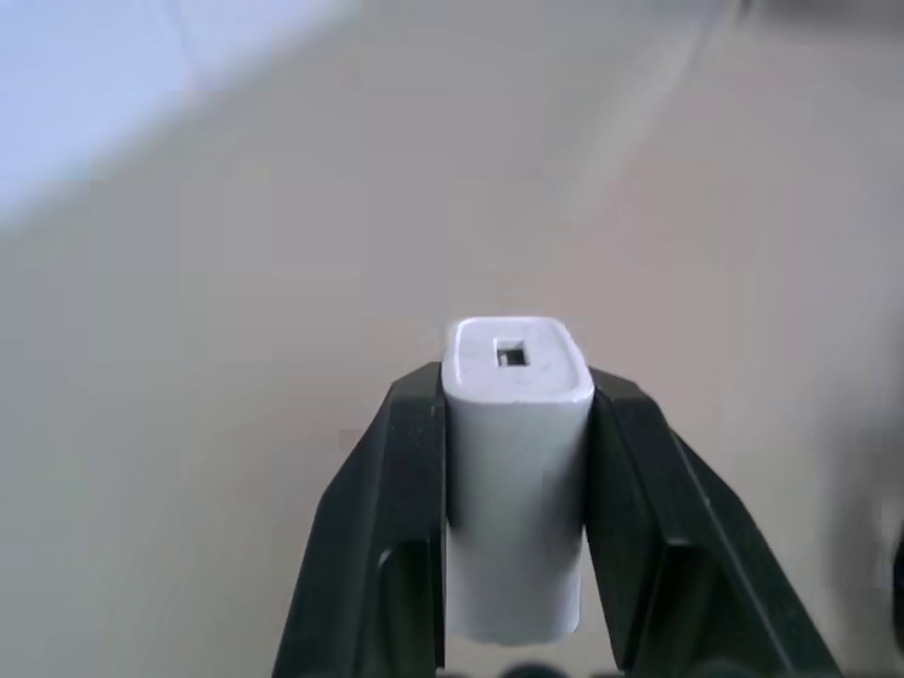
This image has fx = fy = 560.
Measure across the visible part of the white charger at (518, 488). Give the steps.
Physical size ≈ 5.4 cm
Edges: (518, 317), (518, 644)
Size in pixels = 644 − 317 = 327 px
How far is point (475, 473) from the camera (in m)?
0.079
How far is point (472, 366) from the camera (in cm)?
8.5
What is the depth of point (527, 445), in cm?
7.7
